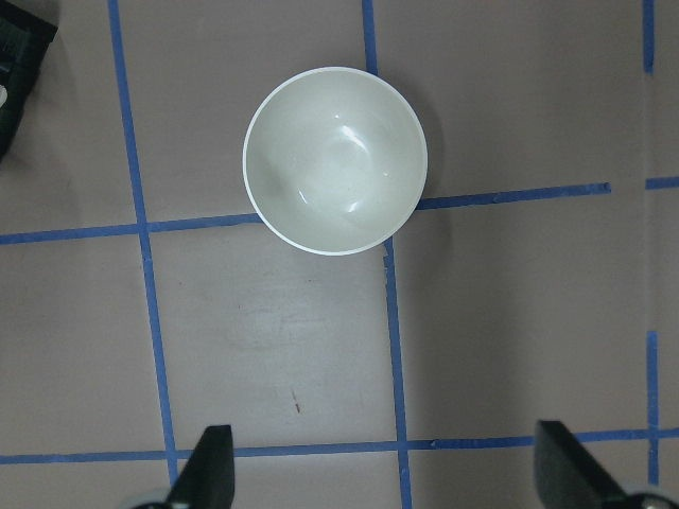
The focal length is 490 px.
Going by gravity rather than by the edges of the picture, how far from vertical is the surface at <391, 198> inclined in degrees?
25
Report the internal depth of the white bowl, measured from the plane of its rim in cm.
6.7
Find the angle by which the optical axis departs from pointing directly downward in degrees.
8
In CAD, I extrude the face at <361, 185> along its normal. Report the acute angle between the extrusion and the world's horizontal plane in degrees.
78
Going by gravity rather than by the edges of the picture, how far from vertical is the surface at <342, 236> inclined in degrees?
19
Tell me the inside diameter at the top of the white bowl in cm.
14.0
